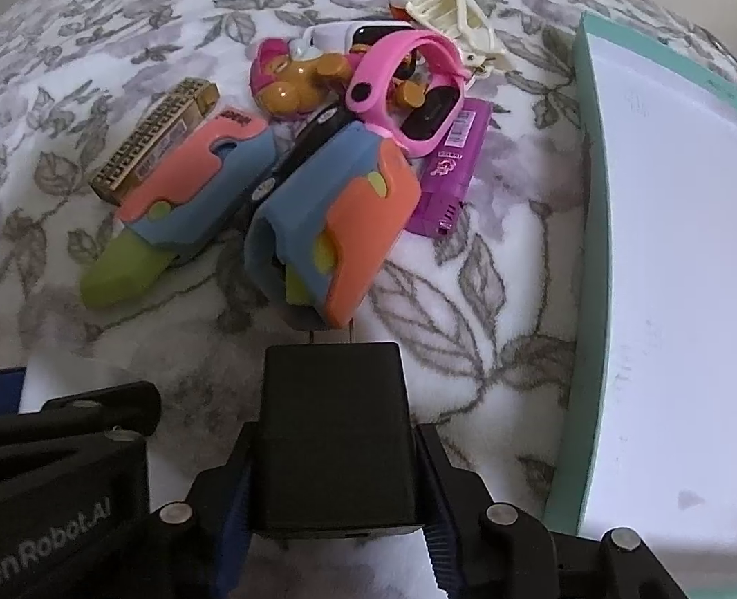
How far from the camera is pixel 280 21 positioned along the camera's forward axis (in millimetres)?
237

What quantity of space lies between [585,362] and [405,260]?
74 millimetres

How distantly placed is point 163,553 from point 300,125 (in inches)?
7.16

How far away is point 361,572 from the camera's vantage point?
11.0cm

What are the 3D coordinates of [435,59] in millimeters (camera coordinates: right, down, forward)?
(32, -107, 168)

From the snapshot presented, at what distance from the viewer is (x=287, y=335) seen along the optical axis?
5.67 inches

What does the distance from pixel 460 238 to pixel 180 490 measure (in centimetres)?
13.5

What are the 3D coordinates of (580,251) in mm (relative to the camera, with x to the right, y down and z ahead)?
(86, -20, 158)

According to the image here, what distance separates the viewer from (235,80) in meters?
0.209

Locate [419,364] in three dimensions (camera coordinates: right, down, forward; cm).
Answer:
(1.7, 2.1, 13.9)

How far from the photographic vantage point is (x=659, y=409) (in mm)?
126

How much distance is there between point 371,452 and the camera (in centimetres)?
9.7

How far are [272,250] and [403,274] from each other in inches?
2.19

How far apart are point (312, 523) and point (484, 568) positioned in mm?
40

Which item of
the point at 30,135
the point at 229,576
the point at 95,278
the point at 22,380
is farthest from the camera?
the point at 30,135

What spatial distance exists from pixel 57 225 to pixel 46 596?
0.192 m

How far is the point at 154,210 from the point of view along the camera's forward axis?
5.82 inches

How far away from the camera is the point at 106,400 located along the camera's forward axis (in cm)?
10.0

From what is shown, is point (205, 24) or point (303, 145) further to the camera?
point (205, 24)

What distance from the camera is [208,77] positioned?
0.213 meters

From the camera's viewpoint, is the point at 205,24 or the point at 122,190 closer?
the point at 122,190

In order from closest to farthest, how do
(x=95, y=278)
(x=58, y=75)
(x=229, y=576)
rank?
(x=229, y=576) → (x=95, y=278) → (x=58, y=75)

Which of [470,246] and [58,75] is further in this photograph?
[58,75]
